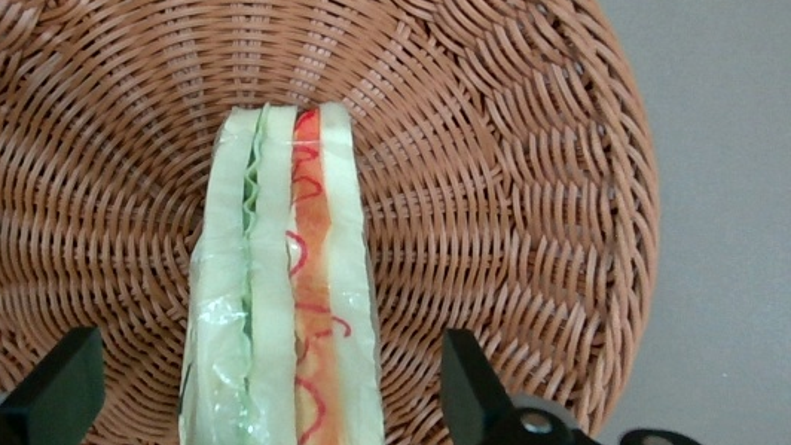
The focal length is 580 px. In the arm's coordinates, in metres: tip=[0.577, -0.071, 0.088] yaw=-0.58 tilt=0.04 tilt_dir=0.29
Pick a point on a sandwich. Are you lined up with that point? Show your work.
Sandwich: pixel (284, 280)
Where the gripper would land: (276, 338)
Error right in the picture ≈ 0.002 m
Error up in the picture ≈ 0.015 m
Picture right, in the arm's axes = (cos(yaw), sin(yaw)) = (cos(-0.58), sin(-0.58)) = (0.836, -0.548)
Picture up, in the arm's axes = (-sin(yaw), cos(yaw)) = (0.548, 0.836)
Move = error right × picture right + error up × picture up = 0.002 × (0.836, -0.548) + 0.015 × (0.548, 0.836) = (0.010, 0.011) m
New position = tip + move = (0.577, -0.071) + (0.010, 0.011) = (0.587, -0.060) m
Length of the move = √(0.010² + 0.011²) = 0.015 m
Lined up (within 0.02 m)? 0.015 < 0.02, so yes
